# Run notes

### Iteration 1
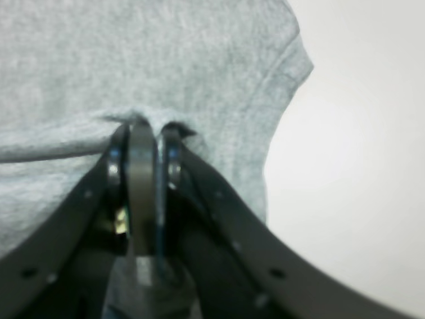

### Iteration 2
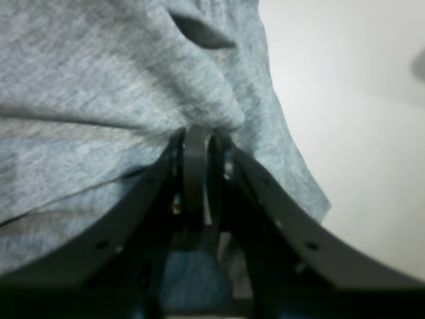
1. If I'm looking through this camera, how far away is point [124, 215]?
2.7 in
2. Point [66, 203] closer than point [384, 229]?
Yes
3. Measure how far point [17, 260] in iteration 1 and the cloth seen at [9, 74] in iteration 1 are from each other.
6.2 in
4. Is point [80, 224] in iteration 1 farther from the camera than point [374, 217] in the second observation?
No
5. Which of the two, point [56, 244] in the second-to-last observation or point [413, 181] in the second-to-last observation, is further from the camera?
Point [413, 181] in the second-to-last observation
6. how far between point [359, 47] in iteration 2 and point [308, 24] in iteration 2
1.4 in
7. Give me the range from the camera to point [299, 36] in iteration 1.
7.4 in
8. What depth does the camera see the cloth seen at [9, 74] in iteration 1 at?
6.7 in
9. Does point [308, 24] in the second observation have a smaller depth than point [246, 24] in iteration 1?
Yes
